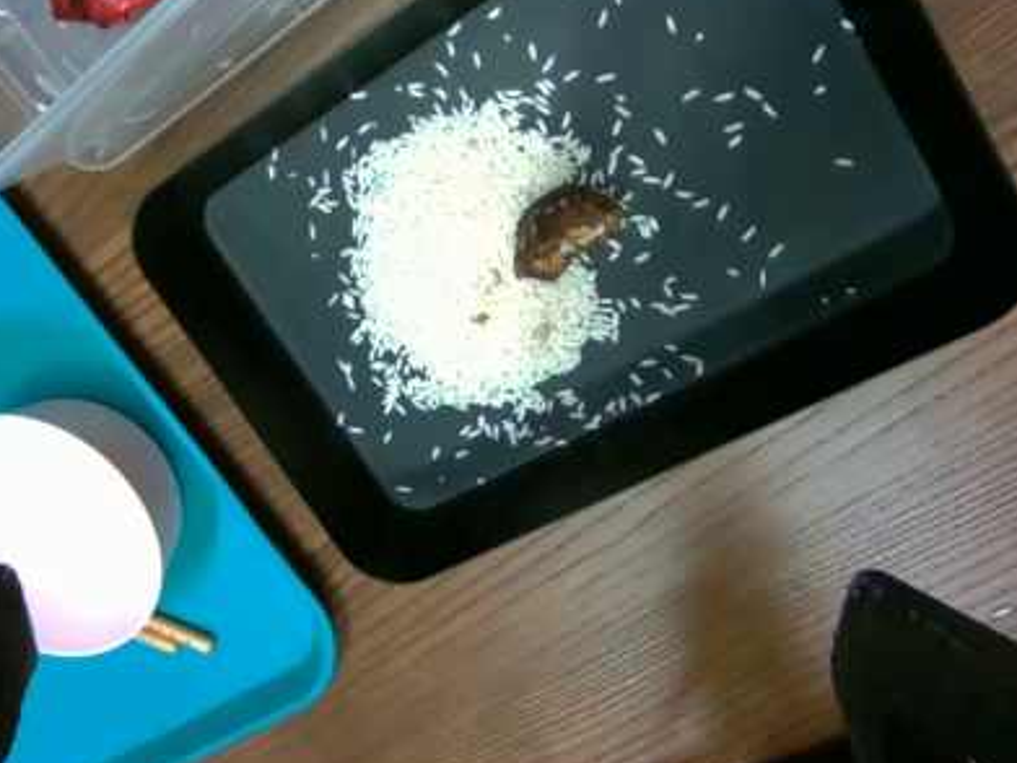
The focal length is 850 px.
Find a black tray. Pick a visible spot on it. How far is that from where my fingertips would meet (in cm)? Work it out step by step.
Where the fingertips would meet: at (426, 615), depth ≈ 9.5 cm
Black tray: at (865, 182), depth ≈ 29.6 cm
Forward = object depth - fingertip depth = 29.6 - 9.5 = 20.1 cm
Right of the fingertips ≈ 15.5 cm
Down from the fingertips ≈ -7.8 cm
Total distance = √(forward² + right² + down²) = √(20.1² + 15.5² + (-7.8)²) = 26.6 cm
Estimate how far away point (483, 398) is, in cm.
35.2
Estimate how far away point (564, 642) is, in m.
0.384
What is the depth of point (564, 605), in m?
0.378
